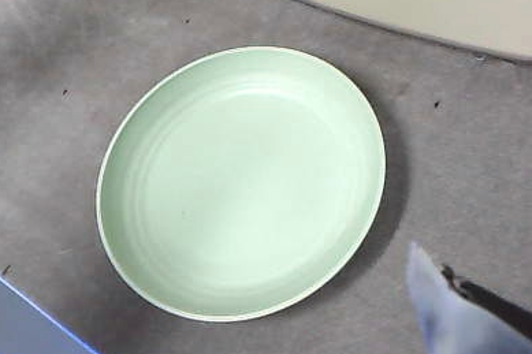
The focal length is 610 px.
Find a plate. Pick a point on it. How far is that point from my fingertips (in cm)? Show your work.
Where the fingertips would meet: pixel (203, 272), depth ≈ 13.4 cm
Plate: pixel (241, 177), depth ≈ 42.4 cm
Ahead = object depth - fingertip depth = 42.4 - 13.4 = 29.0 cm
Right of the fingertips ≈ 2.6 cm
Down from the fingertips ≈ -1.0 cm
Total distance = √(ahead² + right² + down²) = √(29.0² + 2.6² + (-1.0)²) = 29.1 cm
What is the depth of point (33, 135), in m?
0.52
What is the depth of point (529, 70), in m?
0.39
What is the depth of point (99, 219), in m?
0.42
